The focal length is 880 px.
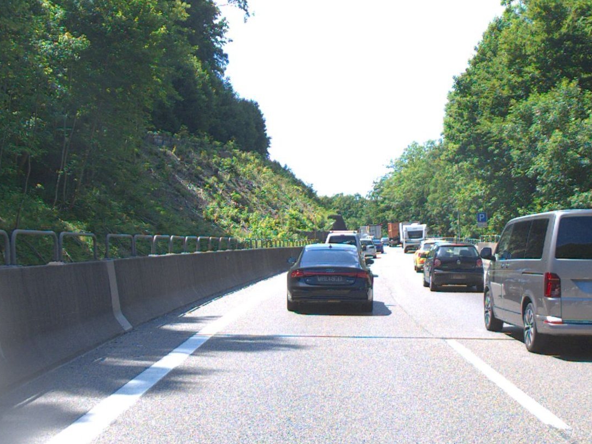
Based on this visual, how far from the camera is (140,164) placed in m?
66.1

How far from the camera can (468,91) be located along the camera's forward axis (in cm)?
6958

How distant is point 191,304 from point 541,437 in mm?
14056

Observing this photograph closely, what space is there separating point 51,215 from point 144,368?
48966 mm

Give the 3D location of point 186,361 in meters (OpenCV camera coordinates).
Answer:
(-1.38, 1.67, 11.08)

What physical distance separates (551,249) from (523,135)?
42.6 m

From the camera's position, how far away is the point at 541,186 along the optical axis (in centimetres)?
5382

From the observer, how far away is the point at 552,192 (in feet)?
171

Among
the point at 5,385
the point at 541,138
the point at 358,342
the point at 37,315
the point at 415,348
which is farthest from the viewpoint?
the point at 541,138

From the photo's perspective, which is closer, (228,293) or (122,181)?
(228,293)

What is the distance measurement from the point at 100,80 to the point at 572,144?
29.9 meters

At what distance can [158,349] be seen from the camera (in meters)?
12.3

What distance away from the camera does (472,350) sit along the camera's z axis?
1247 cm

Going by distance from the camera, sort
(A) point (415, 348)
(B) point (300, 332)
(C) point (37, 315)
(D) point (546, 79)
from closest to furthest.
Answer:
(C) point (37, 315) → (A) point (415, 348) → (B) point (300, 332) → (D) point (546, 79)

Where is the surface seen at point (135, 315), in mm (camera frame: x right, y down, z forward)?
(-2744, 1527, 15053)

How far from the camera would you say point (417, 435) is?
6972 millimetres

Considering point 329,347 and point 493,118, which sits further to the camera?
point 493,118

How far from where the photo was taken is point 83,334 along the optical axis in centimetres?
1177

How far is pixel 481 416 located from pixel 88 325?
6434mm

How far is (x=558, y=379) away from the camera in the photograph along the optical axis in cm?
985

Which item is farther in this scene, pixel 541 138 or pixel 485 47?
pixel 485 47

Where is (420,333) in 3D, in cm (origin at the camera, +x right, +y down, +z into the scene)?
(207, 176, 1463)

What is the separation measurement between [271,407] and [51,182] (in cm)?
5585
